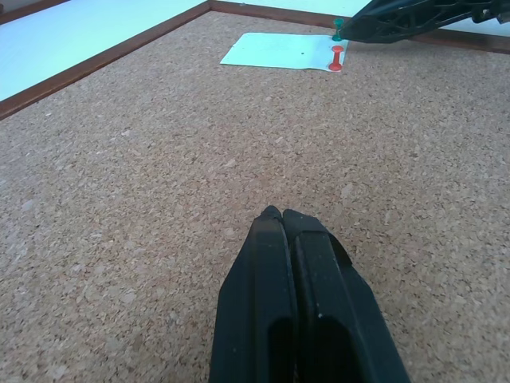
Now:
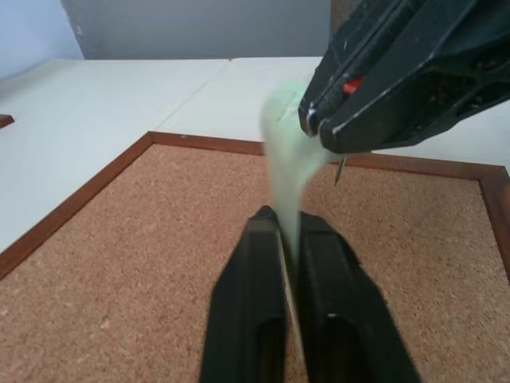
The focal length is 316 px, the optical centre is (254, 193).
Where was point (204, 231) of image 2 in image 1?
[238, 78]
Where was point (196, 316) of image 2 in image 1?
[209, 138]
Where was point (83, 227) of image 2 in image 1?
[128, 66]
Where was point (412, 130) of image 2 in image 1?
on the gripper
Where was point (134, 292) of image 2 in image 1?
[158, 114]
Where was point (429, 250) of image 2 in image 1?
[486, 121]
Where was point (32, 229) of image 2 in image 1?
[84, 62]
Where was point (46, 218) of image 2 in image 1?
[98, 56]
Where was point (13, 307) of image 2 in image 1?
[57, 113]
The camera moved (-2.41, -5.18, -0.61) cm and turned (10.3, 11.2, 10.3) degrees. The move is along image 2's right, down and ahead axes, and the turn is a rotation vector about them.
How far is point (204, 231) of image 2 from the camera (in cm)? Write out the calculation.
In image 1: (238, 78)
Lens distortion: small
With the camera's turn undone = (238, 78) rotated by (-10.3, -11.2, -10.3) degrees = (162, 146)
Shift in y = 146 − 231 = -85 px
Pixels from centre = 146 − 193 = -47 px
Depth = (focal length × move down − pixels from centre × move ahead) ÷ shift = (316 × (-5.18) − (-47) × (-0.61)) ÷ (-85) = (-1636.88 − 28.67) ÷ (-85) = -1665.55 ÷ (-85) = 19.6 cm
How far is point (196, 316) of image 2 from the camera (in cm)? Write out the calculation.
In image 1: (209, 138)
Lens distortion: small
With the camera's turn undone = (209, 138) rotated by (-10.3, -11.2, -10.3) degrees = (140, 209)
Shift in y = 209 − 316 = -107 px
Pixels from centre = 209 − 193 = 16 px
Depth = (focal length × move down − pixels from centre × move ahead) ÷ shift = (316 × (-5.18) − 16 × (-0.61)) ÷ (-107) = (-1636.88 − (-9.76)) ÷ (-107) = -1627.12 ÷ (-107) = 15.2 cm
